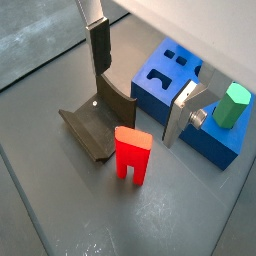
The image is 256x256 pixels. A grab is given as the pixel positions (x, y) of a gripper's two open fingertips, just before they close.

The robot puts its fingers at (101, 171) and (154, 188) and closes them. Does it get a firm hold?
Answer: No

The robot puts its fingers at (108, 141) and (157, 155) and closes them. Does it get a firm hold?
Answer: Yes

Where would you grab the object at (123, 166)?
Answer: [[104, 144], [159, 162]]

